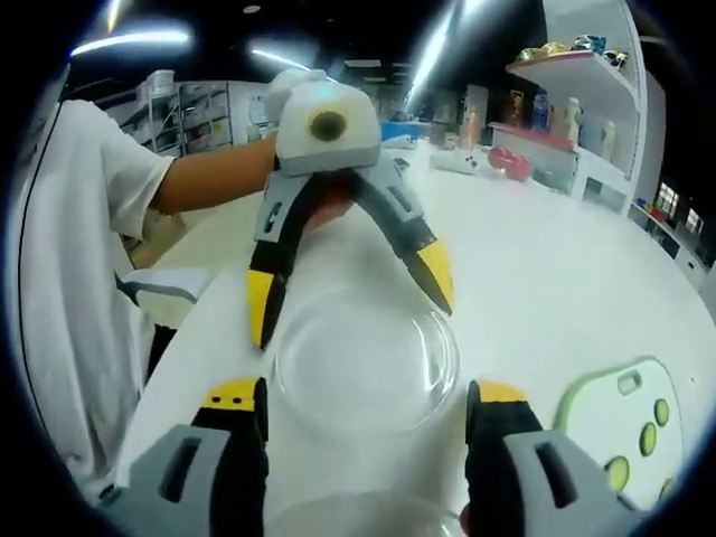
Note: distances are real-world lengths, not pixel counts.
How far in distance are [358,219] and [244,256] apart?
143 millimetres

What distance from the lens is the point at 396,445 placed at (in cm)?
9.3

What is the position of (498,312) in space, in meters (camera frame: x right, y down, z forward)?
(0.101, 0.034, 0.165)

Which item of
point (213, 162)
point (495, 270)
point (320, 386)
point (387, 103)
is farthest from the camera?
point (387, 103)

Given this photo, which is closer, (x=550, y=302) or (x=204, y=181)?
(x=550, y=302)

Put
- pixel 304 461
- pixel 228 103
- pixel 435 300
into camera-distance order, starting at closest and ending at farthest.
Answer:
pixel 304 461 → pixel 435 300 → pixel 228 103

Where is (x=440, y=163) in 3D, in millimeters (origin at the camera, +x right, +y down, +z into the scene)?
(177, -268, 540)

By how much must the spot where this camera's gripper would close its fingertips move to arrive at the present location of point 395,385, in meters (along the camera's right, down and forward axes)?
(0.003, 0.011, -0.005)

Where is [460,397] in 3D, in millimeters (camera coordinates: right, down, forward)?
(51, 73, 114)

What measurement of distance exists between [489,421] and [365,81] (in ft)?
22.310

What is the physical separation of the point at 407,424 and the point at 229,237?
234.9cm

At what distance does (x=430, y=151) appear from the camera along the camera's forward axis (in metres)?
0.790

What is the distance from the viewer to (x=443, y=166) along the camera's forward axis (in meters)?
0.537

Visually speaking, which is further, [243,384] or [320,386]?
[320,386]

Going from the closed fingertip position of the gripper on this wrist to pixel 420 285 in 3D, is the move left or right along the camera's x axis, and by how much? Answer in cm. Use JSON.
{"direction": "right", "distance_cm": 2.3}

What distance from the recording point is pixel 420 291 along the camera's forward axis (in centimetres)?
18.6

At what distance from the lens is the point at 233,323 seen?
15.4 cm

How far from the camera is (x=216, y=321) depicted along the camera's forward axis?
15.3cm

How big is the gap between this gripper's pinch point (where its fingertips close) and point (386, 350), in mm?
15

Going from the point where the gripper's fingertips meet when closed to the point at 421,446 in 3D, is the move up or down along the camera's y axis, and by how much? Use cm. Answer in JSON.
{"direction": "down", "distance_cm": 3.4}

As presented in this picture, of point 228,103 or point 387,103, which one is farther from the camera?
point 387,103

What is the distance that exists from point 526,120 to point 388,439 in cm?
121.5

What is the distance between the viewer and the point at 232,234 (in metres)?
2.013

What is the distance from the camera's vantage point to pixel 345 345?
0.476 feet

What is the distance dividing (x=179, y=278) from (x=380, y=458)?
16.24 inches

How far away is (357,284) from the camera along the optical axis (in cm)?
19.2

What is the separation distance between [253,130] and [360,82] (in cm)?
303.4
